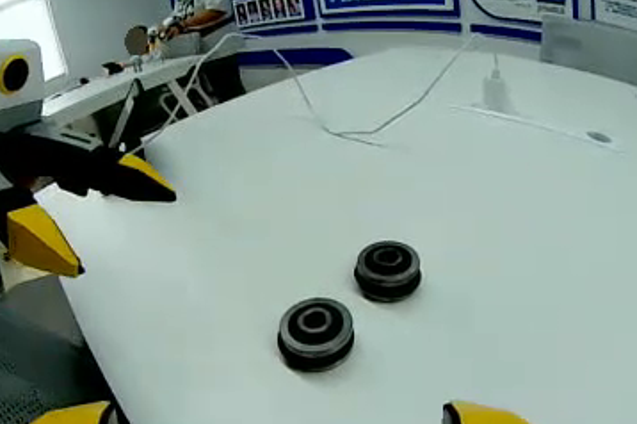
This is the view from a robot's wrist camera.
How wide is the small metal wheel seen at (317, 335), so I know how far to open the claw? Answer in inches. About 1.6in
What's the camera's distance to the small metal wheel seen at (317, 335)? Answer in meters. About 0.199m
